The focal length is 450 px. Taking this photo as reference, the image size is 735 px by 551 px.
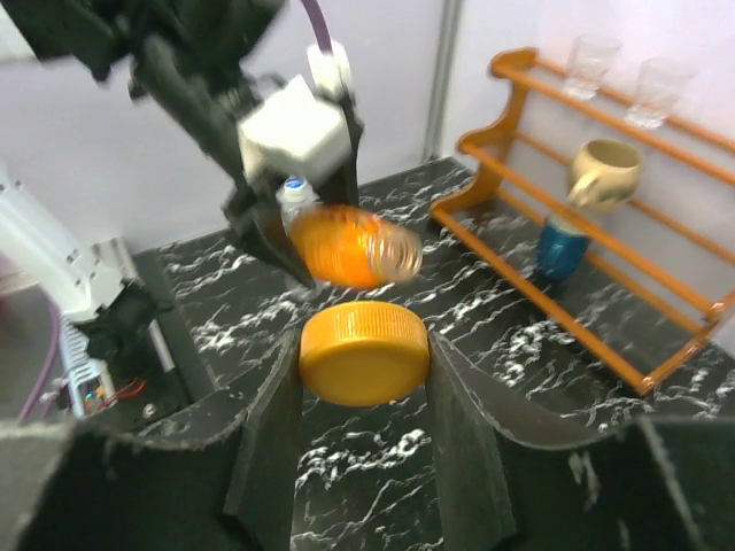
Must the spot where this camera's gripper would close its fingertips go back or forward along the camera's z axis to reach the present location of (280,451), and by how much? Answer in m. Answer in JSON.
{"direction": "back", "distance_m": 0.064}

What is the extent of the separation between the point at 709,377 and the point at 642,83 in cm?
44.7

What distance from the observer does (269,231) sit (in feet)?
1.057

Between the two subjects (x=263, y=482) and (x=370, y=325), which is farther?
(x=370, y=325)

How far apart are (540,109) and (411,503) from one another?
0.701 m

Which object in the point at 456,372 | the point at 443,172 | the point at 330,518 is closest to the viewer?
the point at 456,372

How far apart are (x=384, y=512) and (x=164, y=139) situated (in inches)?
26.85

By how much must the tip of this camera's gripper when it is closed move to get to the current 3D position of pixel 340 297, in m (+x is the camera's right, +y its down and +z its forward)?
(-0.051, 0.010, 0.608)

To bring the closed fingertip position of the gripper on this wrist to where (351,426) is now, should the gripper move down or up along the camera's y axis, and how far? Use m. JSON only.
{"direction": "down", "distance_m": 0.174}

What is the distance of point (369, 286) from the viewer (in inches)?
13.80

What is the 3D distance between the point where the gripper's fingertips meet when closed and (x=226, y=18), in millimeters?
232

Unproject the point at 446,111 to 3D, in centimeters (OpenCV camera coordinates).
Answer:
(17.4, -39.5, 105.1)

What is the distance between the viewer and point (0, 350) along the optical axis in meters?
0.648

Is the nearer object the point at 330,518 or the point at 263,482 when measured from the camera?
the point at 263,482

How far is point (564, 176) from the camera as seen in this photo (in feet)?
2.702

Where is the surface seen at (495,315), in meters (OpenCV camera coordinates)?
(0.205, 0.058, 0.746)

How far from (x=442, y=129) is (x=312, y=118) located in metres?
0.903

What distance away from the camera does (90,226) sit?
796mm

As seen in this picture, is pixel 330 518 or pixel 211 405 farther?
pixel 330 518

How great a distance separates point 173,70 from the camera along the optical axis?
0.294 m

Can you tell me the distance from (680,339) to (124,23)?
0.835 metres

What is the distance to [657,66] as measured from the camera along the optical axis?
58.6 cm

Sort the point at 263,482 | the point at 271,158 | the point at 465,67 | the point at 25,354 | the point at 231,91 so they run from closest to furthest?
the point at 263,482
the point at 271,158
the point at 231,91
the point at 25,354
the point at 465,67

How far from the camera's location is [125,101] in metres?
0.702

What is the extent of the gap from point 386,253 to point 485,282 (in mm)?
505

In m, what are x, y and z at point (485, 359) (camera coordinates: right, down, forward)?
(0.171, 0.120, 0.679)

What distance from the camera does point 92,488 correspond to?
35 millimetres
